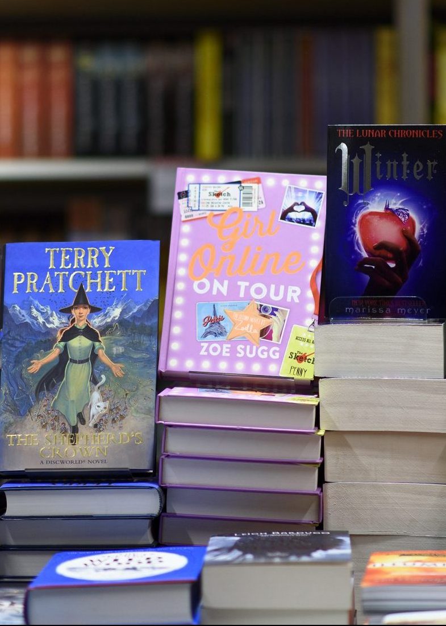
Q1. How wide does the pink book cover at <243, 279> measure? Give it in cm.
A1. 15.3 cm

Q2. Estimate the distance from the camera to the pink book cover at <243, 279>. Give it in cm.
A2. 121.5 cm

